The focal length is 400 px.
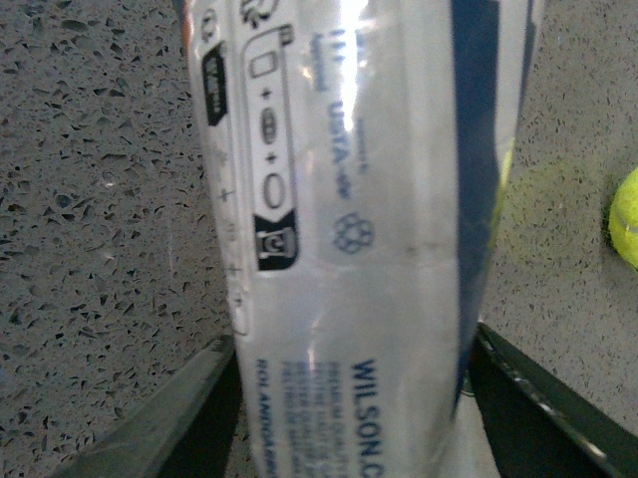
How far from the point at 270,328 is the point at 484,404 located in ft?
0.18

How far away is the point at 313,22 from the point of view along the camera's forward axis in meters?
0.06

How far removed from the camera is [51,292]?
9.3 cm

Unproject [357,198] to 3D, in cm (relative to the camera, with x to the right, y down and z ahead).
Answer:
(0.6, -0.7, 6.0)

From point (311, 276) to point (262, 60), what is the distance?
35mm

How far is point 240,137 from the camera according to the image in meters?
0.07

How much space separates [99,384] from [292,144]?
7.9 cm

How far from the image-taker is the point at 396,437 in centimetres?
6.5

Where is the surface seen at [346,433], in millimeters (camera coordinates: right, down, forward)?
(4, 31, 64)

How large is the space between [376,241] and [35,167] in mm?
82

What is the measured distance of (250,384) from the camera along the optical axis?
2.72 inches

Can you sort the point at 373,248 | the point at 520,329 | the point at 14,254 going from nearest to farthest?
the point at 373,248 → the point at 14,254 → the point at 520,329

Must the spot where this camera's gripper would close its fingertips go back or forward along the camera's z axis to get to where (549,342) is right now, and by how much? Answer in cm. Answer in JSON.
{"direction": "forward", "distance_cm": 7.5}

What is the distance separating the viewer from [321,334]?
2.45 inches

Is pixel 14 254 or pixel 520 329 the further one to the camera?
pixel 520 329

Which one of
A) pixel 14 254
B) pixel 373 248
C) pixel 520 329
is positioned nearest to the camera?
pixel 373 248

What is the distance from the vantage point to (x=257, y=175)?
0.210 feet

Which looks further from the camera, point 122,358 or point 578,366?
point 578,366

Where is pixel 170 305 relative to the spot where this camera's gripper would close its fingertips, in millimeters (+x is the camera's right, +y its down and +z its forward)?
(-47, -6, 4)

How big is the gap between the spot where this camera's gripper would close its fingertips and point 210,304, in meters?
0.04

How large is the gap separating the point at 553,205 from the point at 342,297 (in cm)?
15.3

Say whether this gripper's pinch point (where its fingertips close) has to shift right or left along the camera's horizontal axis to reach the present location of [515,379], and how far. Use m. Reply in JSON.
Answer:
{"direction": "right", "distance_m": 0.030}

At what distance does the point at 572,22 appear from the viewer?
0.18 meters

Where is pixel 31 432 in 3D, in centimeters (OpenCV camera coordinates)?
(-6.7, 4.4, 9.1)

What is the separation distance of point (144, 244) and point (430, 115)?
0.252 feet

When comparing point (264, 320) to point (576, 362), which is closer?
point (264, 320)

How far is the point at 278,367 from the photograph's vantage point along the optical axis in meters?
0.07
